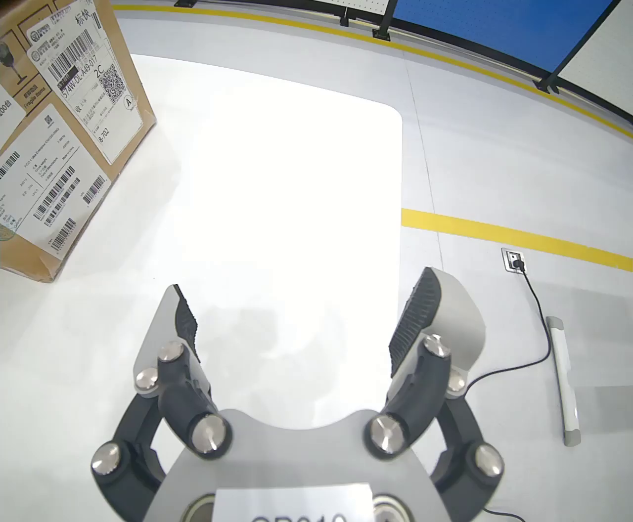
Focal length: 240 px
The distance of the surface at (544, 137) from the surface at (130, 96) is about 2.19 metres.
The camera sees the surface at (130, 96) at a depth of 0.25 metres.
Looking through the camera, the surface at (382, 70) is about 1.50 metres away.
The distance from the camera to the surface at (544, 137) is 1.44 metres.
As far as I can tell, the surface at (306, 408) is 0.19 metres from the camera.
